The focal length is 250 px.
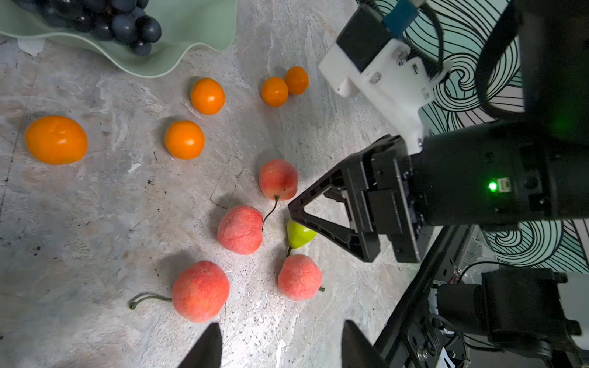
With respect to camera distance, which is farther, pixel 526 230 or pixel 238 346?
pixel 526 230

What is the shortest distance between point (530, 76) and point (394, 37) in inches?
2.97

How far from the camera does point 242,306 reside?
0.735 ft

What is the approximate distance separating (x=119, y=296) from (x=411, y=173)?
216mm

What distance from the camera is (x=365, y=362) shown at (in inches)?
2.79

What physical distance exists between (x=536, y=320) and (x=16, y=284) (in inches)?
18.10

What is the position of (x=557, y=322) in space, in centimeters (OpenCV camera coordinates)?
(27.1, 13.4, 26.8)

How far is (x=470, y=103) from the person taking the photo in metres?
0.547

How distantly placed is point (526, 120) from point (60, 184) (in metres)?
0.287

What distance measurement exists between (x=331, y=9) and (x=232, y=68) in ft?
0.940

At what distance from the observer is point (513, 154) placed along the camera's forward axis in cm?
13.0

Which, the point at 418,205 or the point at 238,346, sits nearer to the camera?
the point at 418,205

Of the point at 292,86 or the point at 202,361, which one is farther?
the point at 292,86

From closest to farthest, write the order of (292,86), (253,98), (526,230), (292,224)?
(292,224) < (253,98) < (292,86) < (526,230)

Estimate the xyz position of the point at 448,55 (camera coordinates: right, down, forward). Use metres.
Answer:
(0.320, -0.251, 0.542)

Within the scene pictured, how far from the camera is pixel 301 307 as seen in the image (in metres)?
0.261

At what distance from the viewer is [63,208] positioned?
0.167m

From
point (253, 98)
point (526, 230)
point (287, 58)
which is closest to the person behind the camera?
point (253, 98)

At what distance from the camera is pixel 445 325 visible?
36.4cm

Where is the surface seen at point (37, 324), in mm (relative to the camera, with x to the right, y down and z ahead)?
(-160, 82, 145)

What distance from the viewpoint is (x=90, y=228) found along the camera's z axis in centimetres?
17.3

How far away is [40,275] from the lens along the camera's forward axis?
151 millimetres

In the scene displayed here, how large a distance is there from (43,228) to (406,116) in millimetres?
249
